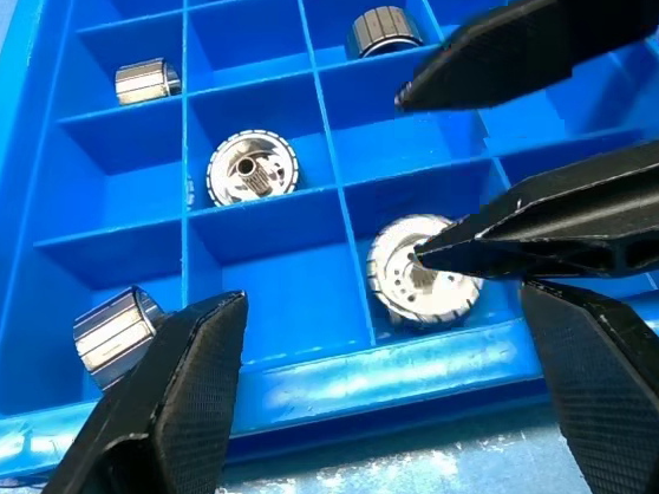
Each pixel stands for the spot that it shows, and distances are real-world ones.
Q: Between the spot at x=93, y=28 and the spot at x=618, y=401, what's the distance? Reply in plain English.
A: The direct distance between the spot at x=93, y=28 and the spot at x=618, y=401 works out to 0.233 metres.
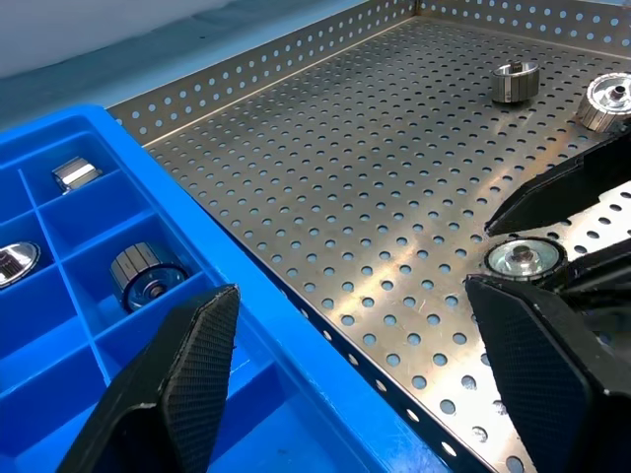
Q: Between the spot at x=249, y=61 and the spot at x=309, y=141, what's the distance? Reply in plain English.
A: The direct distance between the spot at x=249, y=61 and the spot at x=309, y=141 works out to 0.127 metres.
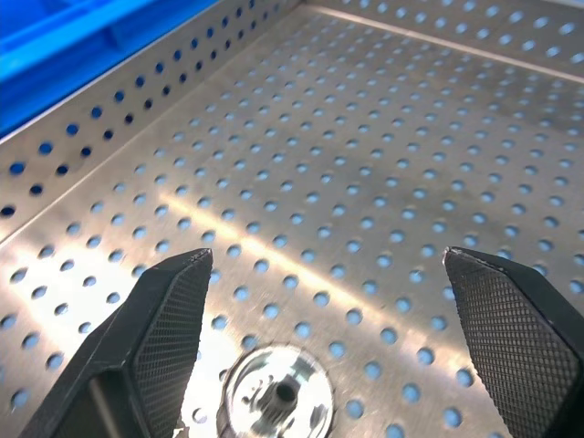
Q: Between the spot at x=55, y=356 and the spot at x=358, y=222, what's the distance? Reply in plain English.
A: The direct distance between the spot at x=55, y=356 and the spot at x=358, y=222 works out to 0.154 metres.
